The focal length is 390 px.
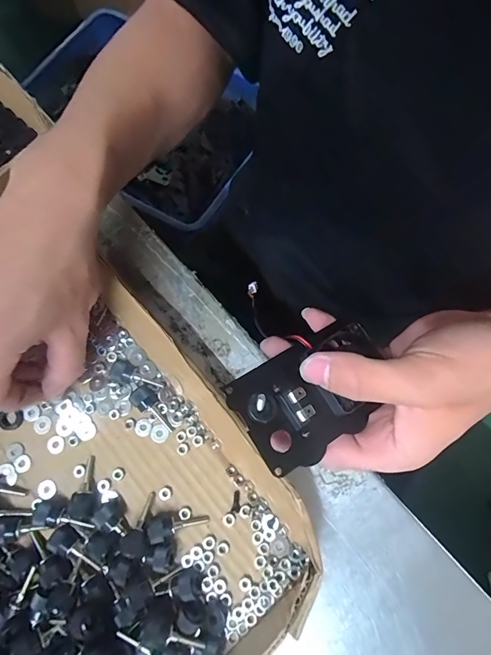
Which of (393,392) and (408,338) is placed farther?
(408,338)

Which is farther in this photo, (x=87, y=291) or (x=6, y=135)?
(x=6, y=135)

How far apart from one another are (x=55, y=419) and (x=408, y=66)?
1.011 ft

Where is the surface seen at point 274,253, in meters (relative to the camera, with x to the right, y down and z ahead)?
(0.031, -0.078, 0.418)

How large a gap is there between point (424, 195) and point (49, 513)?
311mm

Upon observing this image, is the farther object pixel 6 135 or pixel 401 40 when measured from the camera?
pixel 6 135

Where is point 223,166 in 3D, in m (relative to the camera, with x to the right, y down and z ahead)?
(-0.052, -0.386, 0.943)

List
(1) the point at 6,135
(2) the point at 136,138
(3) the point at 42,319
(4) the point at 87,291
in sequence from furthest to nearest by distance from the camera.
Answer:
(1) the point at 6,135
(2) the point at 136,138
(4) the point at 87,291
(3) the point at 42,319

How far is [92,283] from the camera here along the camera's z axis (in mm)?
238

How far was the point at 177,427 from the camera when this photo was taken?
0.261 meters

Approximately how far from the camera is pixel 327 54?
8.46 inches

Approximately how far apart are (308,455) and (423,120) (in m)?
0.210

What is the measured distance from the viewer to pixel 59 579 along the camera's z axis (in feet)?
0.742

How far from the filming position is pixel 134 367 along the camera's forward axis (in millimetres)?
265

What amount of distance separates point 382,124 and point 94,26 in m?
1.137

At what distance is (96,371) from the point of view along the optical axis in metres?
0.273

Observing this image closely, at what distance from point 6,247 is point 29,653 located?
0.714 feet

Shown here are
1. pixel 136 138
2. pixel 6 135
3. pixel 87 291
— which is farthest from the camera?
pixel 6 135

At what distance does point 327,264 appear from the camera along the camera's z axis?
38.6 centimetres

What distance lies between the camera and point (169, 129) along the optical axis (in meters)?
0.293

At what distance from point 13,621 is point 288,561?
15.7cm

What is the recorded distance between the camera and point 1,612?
22.3 centimetres

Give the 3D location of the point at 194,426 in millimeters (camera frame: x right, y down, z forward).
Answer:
(-34, 65, 260)
